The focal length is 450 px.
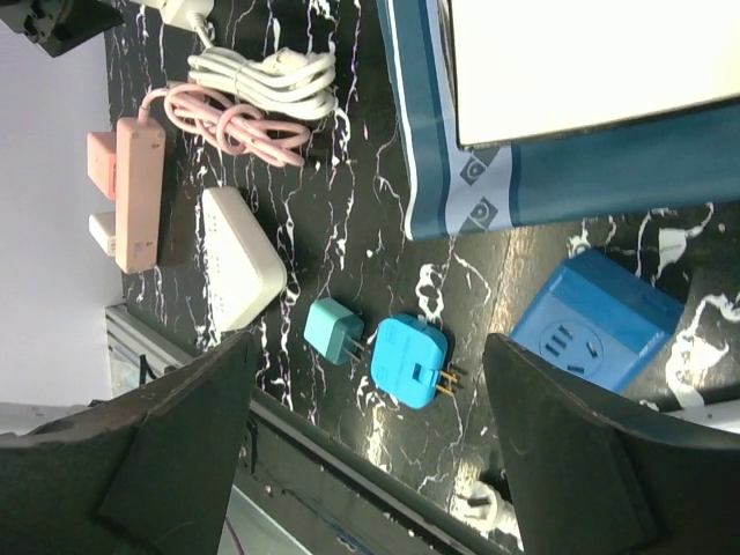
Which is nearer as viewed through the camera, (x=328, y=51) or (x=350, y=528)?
(x=328, y=51)

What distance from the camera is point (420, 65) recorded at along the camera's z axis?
0.309 meters

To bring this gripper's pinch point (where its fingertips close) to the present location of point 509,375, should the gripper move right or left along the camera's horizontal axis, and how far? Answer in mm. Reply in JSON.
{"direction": "right", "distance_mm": 37}

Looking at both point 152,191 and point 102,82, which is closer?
point 152,191

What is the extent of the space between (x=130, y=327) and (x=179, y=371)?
2.269ft

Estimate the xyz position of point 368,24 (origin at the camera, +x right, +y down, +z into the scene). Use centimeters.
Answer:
(-0.5, -19.1, 33.3)

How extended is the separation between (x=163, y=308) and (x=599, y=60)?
58.8 centimetres

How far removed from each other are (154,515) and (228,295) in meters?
0.384

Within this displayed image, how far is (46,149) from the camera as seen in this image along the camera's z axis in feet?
2.032

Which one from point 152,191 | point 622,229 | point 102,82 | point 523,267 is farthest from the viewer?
point 102,82

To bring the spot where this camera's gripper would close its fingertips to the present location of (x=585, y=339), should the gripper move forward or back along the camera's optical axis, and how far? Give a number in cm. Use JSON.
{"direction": "forward", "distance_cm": 7.1}

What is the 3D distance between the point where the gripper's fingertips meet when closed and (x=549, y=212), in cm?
16.6

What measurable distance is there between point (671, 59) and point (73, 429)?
26.7cm

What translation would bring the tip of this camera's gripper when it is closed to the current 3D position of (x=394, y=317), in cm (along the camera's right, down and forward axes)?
(1.8, 0.8, 20.5)

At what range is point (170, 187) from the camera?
0.551 meters

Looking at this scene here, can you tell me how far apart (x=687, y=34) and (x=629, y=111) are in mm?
38

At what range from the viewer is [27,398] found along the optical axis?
71.3cm

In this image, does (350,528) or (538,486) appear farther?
(350,528)

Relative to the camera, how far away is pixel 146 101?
0.472 m

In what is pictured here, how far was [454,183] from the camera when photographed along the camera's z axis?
30.6 cm

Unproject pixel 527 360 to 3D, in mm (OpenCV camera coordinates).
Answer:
(39, 20, 114)

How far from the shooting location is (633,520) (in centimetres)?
6.4

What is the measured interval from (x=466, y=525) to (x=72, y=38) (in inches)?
20.73

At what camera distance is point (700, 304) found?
0.238 metres

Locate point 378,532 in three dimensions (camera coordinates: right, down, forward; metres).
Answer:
(0.004, 0.239, 0.430)

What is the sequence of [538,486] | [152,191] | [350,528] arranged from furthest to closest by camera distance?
[152,191] → [350,528] → [538,486]

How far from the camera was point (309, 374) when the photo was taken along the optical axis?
1.489ft
